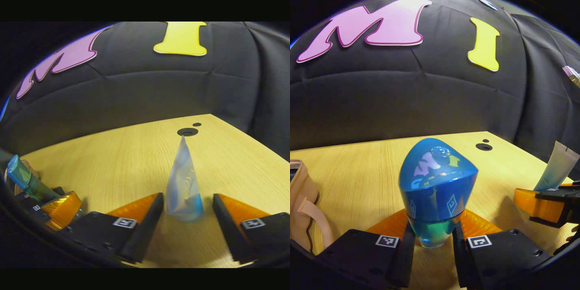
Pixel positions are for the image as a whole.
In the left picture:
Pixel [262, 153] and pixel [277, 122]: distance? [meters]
0.347 meters
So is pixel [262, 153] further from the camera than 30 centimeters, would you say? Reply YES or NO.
NO
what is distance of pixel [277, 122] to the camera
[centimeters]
30.0 centimeters
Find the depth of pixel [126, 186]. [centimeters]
20.6 centimeters
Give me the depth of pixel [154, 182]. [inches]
7.8 inches
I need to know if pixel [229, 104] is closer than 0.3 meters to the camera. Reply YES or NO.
NO
